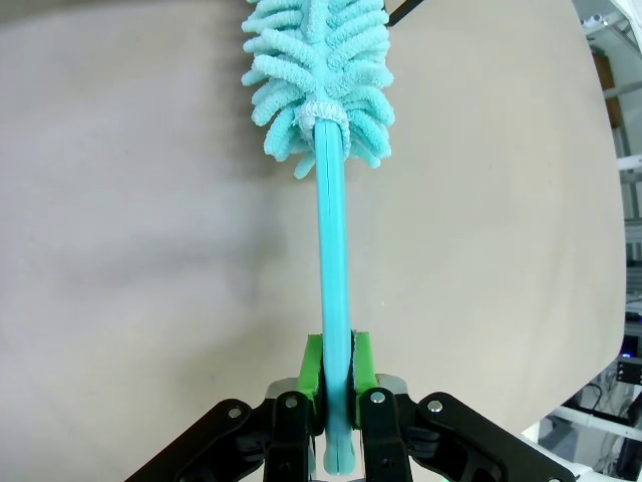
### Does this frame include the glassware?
No.

